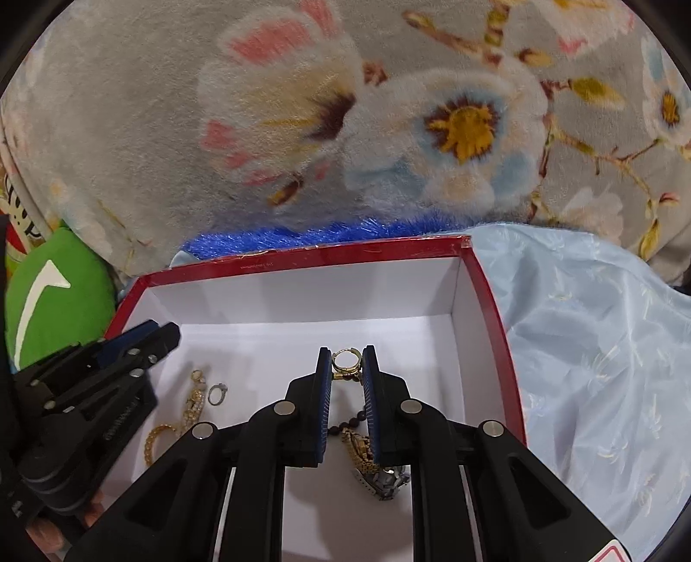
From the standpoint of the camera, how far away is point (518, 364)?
0.195 meters

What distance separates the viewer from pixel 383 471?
0.488 feet

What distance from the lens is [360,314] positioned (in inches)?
9.57

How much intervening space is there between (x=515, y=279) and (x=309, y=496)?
0.258 meters

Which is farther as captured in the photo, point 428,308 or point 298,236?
point 298,236

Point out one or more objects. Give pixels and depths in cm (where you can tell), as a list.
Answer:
- small gold ring earring (346,361)
- watch (375,471): 15.0 cm

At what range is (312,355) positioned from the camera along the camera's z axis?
0.235 m

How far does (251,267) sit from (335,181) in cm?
12.8

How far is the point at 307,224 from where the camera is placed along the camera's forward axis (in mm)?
317

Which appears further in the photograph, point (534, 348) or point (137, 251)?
point (137, 251)

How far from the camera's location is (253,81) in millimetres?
169

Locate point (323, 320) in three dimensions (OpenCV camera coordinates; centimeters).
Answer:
(-2.3, 2.9, 25.6)

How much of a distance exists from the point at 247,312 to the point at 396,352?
150mm

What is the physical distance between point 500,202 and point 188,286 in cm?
34.9

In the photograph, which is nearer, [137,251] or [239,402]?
[239,402]

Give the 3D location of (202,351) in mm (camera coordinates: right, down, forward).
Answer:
(-161, 67, 261)

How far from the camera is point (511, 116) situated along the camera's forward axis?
0.171 metres

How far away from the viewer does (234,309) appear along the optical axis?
257 millimetres
